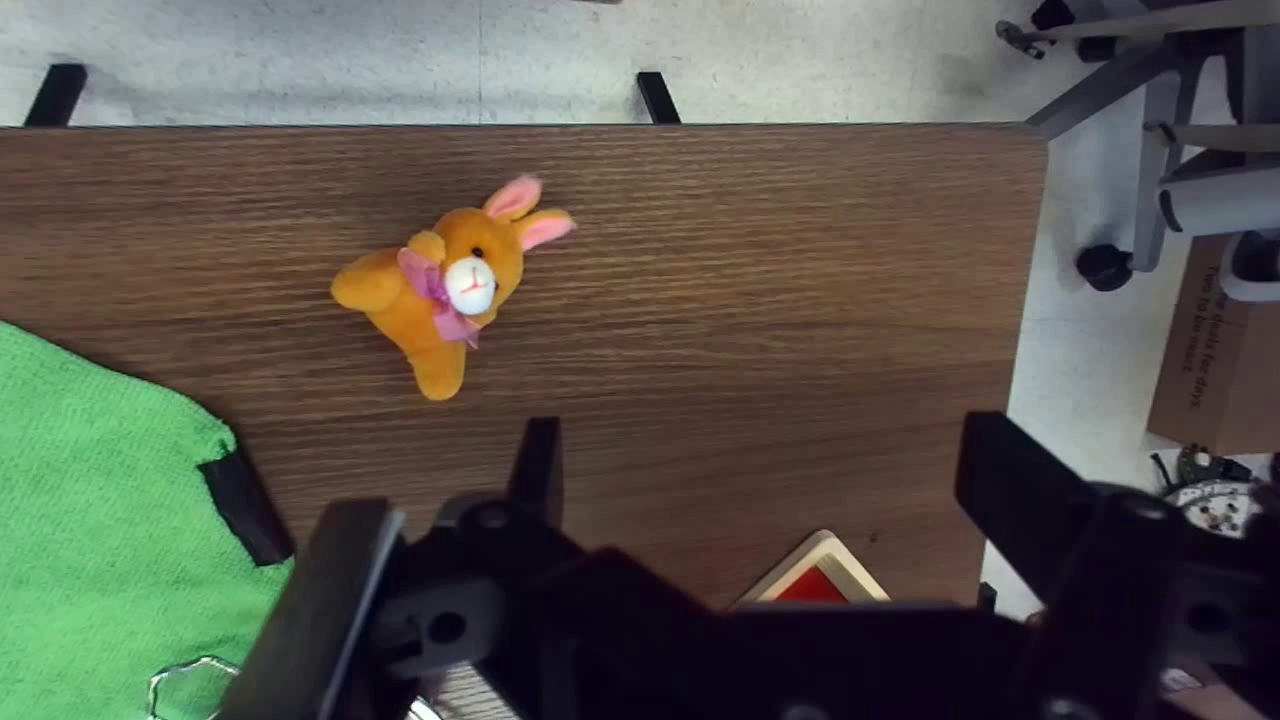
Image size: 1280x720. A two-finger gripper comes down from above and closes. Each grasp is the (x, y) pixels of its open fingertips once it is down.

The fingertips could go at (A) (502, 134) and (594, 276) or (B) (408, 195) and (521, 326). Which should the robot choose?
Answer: B

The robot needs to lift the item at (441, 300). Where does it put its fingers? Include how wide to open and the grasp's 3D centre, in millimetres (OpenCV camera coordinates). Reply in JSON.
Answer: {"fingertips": [[420, 187], [521, 329]], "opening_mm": 63, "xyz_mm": [-62, -38, 274]}

